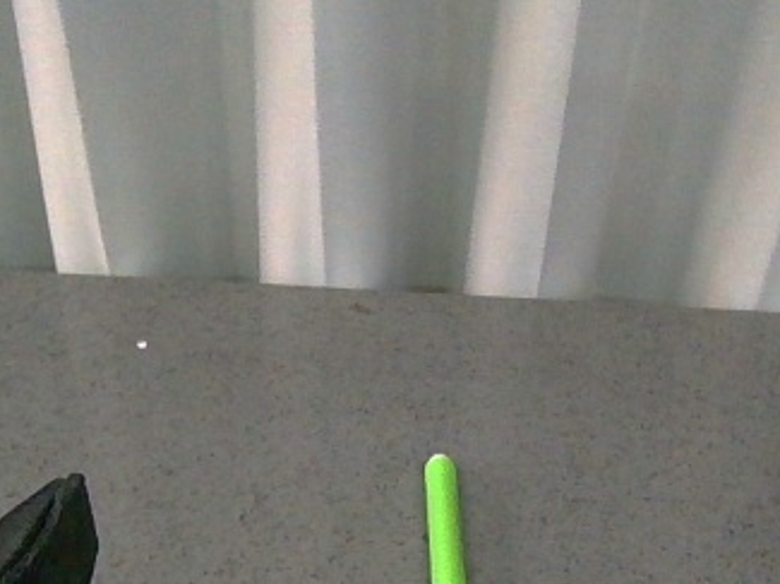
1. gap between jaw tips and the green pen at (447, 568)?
35.0 cm
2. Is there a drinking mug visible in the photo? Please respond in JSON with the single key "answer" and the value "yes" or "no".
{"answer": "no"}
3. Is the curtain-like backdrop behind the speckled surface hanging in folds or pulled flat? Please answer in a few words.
Hanging in folds
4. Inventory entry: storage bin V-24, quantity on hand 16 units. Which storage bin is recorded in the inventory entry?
The storage bin recorded in the entry is V-24.
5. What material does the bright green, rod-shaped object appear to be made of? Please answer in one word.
Plastic
